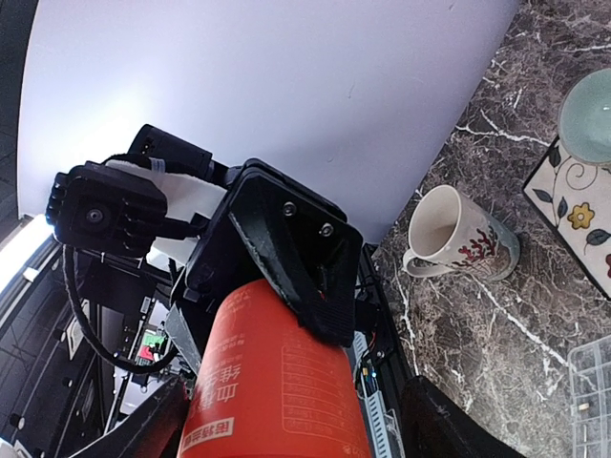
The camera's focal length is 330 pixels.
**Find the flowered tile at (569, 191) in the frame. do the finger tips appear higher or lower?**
lower

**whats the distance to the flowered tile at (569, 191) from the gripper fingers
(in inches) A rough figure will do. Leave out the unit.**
16

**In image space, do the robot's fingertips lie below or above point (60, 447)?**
above

